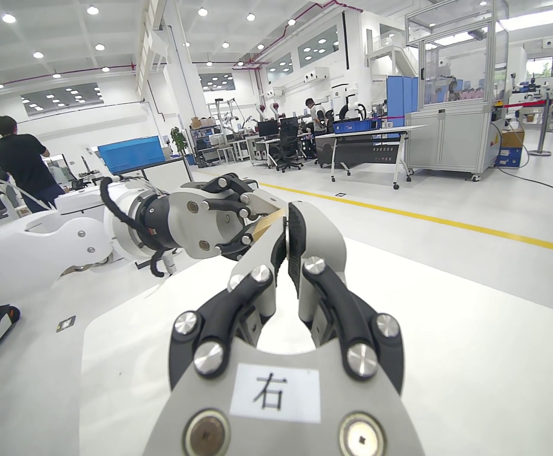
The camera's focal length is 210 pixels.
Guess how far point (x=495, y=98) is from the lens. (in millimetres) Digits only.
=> 2071
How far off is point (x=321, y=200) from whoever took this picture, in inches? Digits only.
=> 112.7
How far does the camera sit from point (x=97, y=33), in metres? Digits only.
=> 4.602
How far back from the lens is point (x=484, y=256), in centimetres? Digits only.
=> 133.3
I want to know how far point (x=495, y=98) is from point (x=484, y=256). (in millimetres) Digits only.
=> 1989
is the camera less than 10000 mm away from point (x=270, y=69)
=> yes
